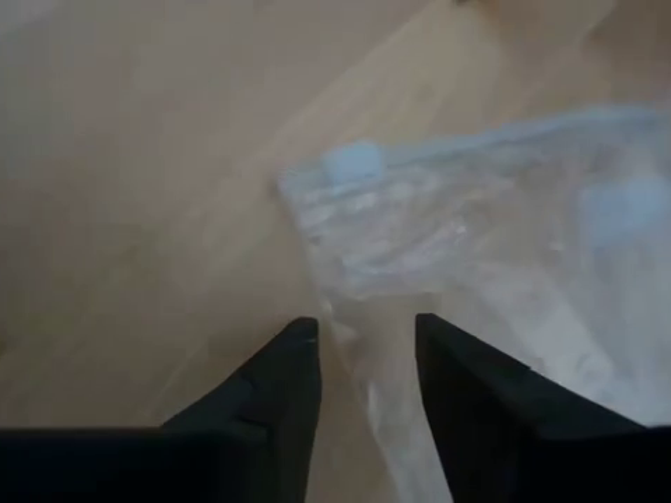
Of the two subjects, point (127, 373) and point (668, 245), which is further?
point (668, 245)

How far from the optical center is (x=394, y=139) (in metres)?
0.127

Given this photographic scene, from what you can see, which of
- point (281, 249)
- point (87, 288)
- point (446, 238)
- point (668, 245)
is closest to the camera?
point (87, 288)

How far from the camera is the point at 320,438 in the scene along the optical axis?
0.376ft

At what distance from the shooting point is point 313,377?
0.323 feet

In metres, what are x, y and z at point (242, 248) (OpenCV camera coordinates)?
(-0.022, -0.001, 0.105)

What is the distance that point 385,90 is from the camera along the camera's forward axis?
0.413 feet

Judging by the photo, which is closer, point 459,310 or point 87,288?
point 87,288

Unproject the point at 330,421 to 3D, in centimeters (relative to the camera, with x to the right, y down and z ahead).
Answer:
(-0.1, 4.4, 11.6)

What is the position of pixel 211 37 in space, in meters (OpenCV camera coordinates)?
(-0.028, -0.049, 0.102)

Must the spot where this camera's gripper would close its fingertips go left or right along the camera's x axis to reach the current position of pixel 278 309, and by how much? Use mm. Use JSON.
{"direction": "left", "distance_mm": 21}

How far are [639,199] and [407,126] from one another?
0.116m

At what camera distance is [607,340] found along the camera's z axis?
0.171m

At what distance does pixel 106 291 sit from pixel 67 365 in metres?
0.016

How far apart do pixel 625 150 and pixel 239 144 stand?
15.7cm

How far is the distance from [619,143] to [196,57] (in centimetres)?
16.2

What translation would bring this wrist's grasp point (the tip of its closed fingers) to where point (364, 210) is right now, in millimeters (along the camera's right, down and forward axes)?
(1, -31, 12)

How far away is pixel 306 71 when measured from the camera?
11.4 cm

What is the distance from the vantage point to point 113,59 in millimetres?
92

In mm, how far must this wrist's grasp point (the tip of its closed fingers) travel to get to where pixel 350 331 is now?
10

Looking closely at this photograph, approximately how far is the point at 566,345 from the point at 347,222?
0.097 metres

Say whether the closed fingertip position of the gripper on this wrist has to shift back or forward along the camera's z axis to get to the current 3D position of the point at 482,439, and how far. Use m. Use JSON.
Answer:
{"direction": "back", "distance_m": 0.039}

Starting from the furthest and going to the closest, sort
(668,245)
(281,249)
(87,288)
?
1. (668,245)
2. (281,249)
3. (87,288)

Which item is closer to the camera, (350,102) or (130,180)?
(130,180)

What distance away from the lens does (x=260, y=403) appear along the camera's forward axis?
0.063 metres

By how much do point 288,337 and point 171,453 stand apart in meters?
0.054

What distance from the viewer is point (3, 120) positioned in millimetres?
83
